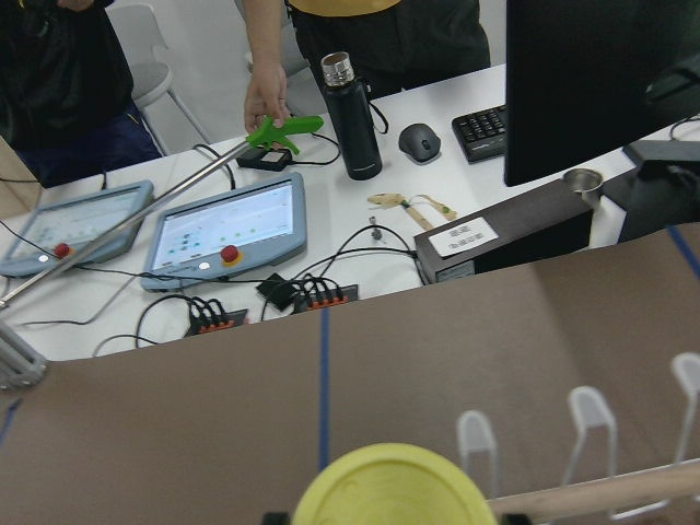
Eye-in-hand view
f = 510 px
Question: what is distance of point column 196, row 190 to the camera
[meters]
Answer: 1.081m

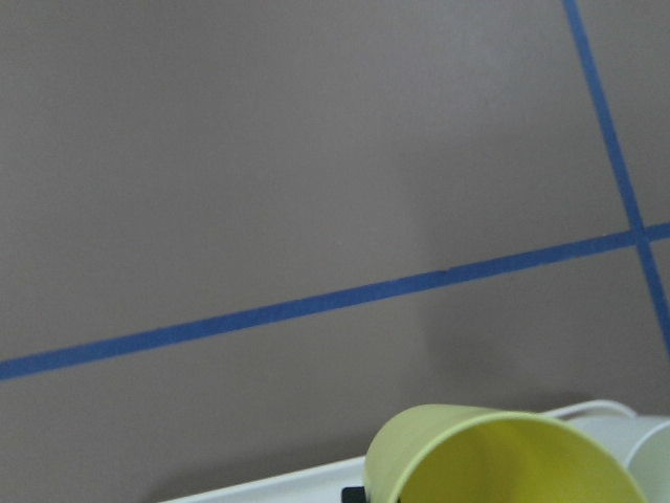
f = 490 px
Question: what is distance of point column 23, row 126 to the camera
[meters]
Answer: 0.283m

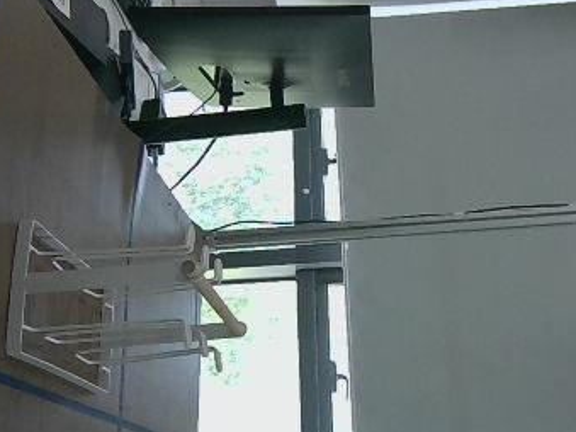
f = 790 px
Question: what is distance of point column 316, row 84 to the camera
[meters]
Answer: 1.309m

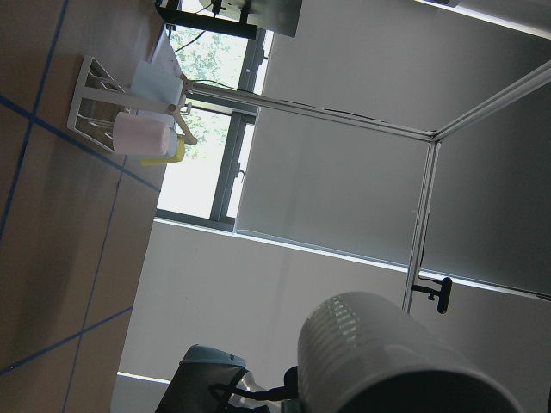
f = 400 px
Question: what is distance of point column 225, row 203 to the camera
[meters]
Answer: 2.746m

